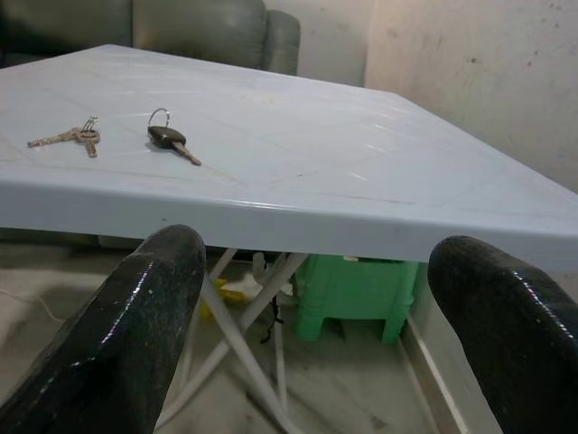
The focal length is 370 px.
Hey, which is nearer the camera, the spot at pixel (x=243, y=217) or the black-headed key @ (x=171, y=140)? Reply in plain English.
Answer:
Comparing how far the spot at pixel (x=243, y=217) and the black-headed key @ (x=171, y=140) are from the camera, the nearer is the spot at pixel (x=243, y=217).
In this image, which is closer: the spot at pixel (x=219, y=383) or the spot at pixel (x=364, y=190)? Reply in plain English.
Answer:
Comparing the spot at pixel (x=219, y=383) with the spot at pixel (x=364, y=190), the nearer to the camera is the spot at pixel (x=364, y=190).
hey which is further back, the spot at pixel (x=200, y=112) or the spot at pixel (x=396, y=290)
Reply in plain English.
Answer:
Seen from the camera, of the spot at pixel (x=200, y=112) and the spot at pixel (x=396, y=290) the further one is the spot at pixel (x=396, y=290).
